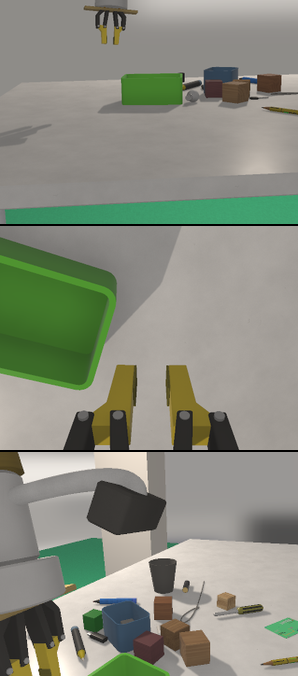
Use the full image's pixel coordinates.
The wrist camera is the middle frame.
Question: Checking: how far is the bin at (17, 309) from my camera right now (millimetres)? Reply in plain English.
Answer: The camera is 277 millimeters from the bin at (17, 309).

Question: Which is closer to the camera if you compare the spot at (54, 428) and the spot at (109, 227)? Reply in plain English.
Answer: The spot at (109, 227) is closer to the camera.

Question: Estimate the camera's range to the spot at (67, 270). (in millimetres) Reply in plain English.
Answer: About 224 millimeters.

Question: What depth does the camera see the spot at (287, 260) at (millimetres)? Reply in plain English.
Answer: 286 millimeters from the camera.

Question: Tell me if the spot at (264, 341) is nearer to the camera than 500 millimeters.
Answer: yes

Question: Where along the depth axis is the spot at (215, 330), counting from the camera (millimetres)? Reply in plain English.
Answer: 309 millimeters.

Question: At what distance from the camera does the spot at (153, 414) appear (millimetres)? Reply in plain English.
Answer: Approximately 346 millimeters.

